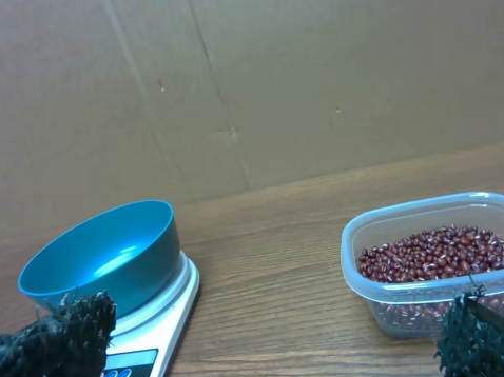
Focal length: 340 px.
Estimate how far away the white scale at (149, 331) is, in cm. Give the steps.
Actual size ≈ 5.7 cm
Edge pixels: (132, 310), (182, 332)
Apparent size = sqrt((182 - 132)^2 + (332 - 310)^2) = 55 px
Distance from the camera = focal length * actual size / apparent size = 340 * 5.7 / 55 = 35.2 cm
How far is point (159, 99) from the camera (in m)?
0.611
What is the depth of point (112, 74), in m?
0.601
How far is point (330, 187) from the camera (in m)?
0.584
